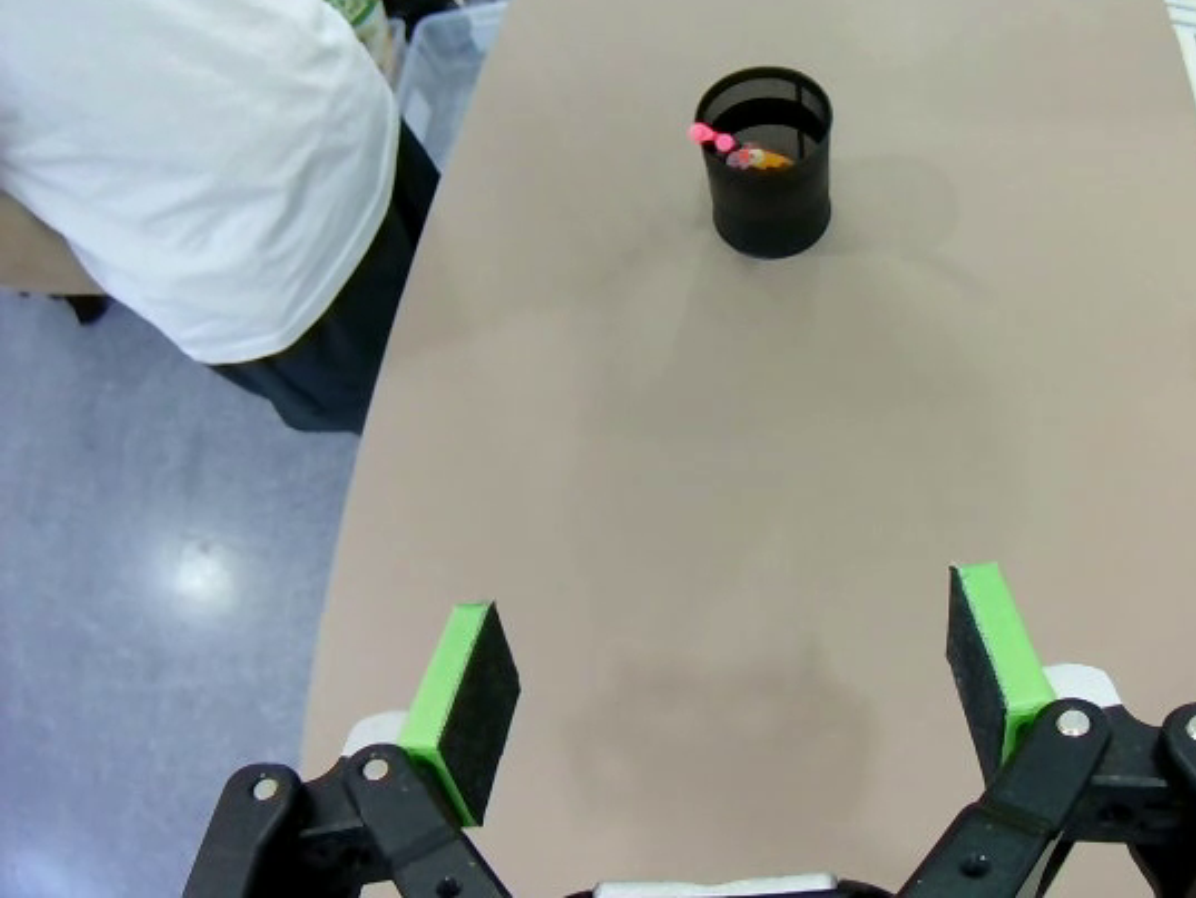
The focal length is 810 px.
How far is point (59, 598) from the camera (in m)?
1.503
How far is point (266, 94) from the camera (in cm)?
54.2
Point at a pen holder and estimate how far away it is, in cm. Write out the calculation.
Location: (769, 212)
Edge pixels: (763, 67), (763, 257)
Apparent span = 257 − 67 = 190 px
True span ≈ 12.4 cm
Distance = focal length × true span ÷ apparent span = 810 × 12.4 ÷ 190 = 52.9 cm
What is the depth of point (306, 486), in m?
1.544
